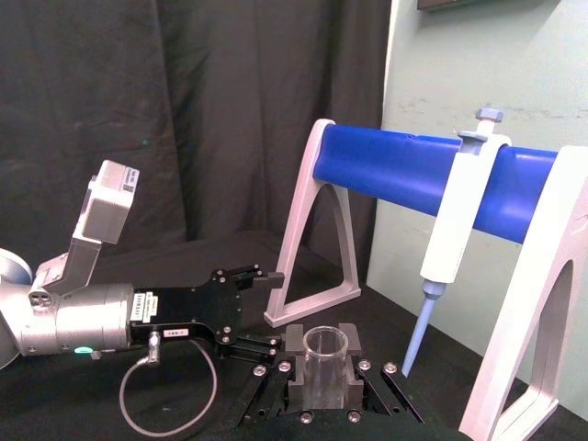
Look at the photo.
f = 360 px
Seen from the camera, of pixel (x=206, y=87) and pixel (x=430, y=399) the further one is pixel (x=206, y=87).
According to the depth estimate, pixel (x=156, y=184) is 27.6 inches from the camera.
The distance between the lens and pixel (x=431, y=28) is 29.4 inches.
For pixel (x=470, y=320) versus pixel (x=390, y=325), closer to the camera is pixel (x=390, y=325).
